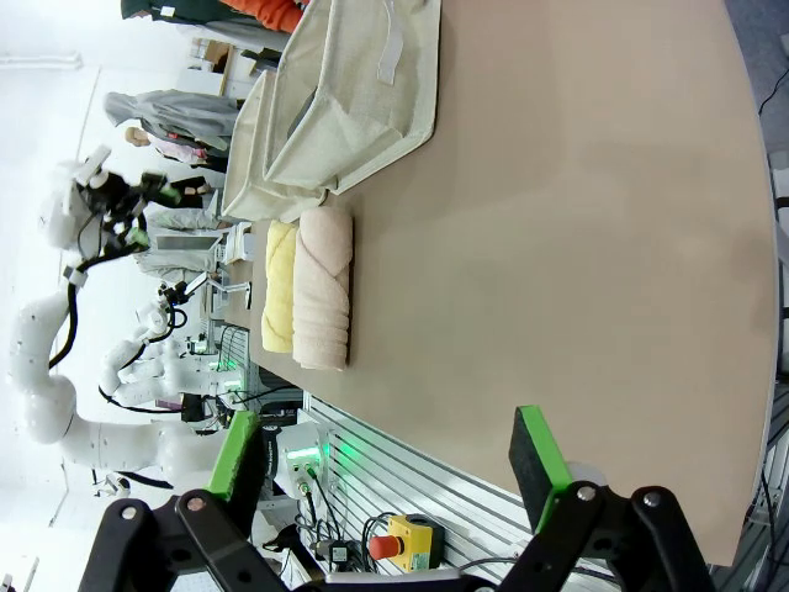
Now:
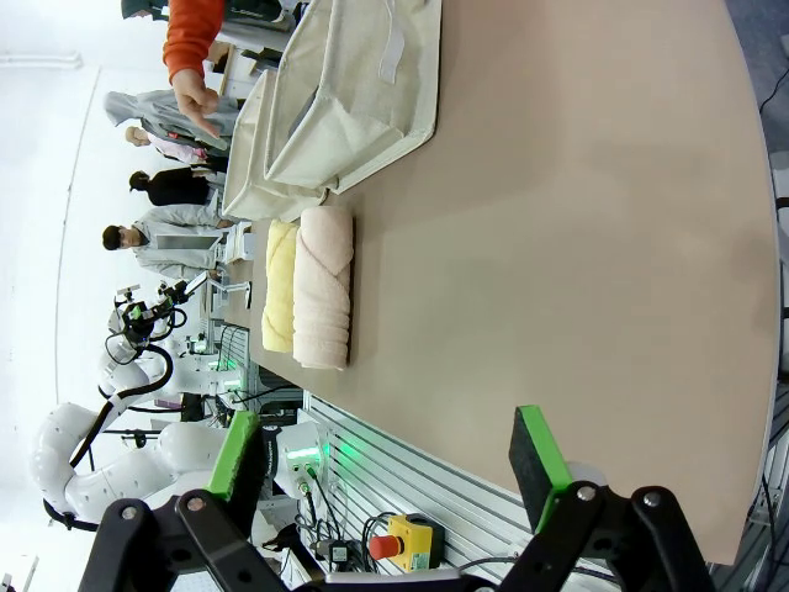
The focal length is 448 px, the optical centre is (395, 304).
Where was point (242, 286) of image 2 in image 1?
[242, 287]
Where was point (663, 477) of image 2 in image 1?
[662, 478]
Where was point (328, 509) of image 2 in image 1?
[328, 510]
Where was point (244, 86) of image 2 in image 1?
[244, 87]
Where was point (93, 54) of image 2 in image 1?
[92, 55]
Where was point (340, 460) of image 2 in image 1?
[340, 460]
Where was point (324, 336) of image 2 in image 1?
[324, 336]
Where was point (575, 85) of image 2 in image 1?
[573, 85]
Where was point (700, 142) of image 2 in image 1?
[699, 142]
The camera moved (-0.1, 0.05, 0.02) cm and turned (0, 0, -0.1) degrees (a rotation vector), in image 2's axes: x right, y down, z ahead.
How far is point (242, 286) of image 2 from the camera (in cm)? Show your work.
In image 1: (242, 287)
Lens distortion: small
Corrected for the turn = (242, 287) rotated by (0, 0, 0.1) degrees = (242, 287)
Shift in y = 287 - 286 = 1 px, too small to triangulate
Depth ~ 229.2 cm
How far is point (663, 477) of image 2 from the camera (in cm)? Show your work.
In image 1: (662, 478)
Lens distortion: too large to triangulate
Depth ~ 21.2 cm
